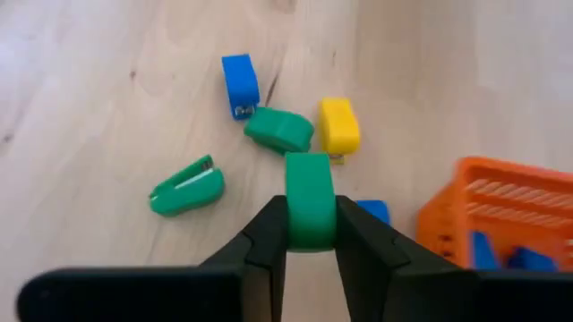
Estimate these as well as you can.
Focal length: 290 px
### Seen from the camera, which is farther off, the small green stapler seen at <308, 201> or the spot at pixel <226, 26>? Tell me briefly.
The spot at pixel <226, 26> is the farther one.

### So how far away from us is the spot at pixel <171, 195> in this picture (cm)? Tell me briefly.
Its depth is about 14.6cm.

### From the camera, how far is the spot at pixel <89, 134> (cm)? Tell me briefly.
About 16.8cm from the camera.

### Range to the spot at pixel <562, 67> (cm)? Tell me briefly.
About 22.2cm from the camera.

